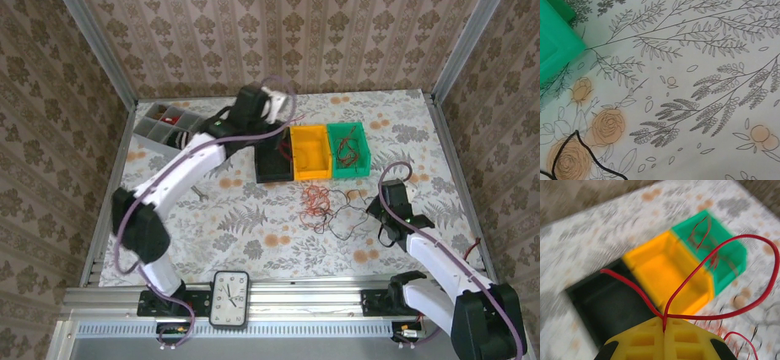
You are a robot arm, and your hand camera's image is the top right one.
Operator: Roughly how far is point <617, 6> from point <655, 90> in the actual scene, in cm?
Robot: 8.2cm
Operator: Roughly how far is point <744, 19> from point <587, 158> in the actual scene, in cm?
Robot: 14.6cm
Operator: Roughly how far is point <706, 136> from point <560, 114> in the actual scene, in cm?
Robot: 11.7cm
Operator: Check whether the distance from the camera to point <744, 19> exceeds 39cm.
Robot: No
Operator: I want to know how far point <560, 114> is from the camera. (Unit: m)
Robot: 0.191m
